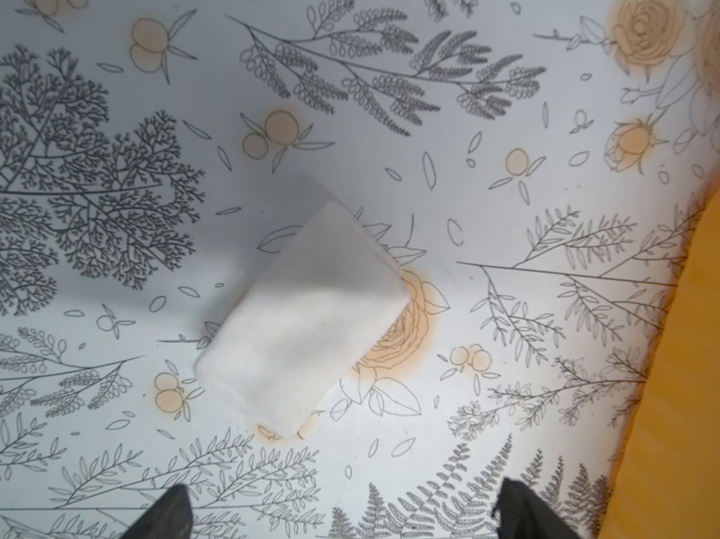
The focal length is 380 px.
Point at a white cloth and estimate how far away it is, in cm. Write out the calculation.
Location: (306, 326)
Opposite edges: (229, 407), (377, 242)
Span in pixels = sqrt((377 - 229)^2 + (407 - 242)^2) = 222 px
Physical span: about 8.3 cm
Distance from the camera = focal length * physical span / span in pixels = 380 * 8.3 / 222 = 14.2 cm
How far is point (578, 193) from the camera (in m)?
0.151
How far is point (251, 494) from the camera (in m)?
0.165
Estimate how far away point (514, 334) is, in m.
0.162
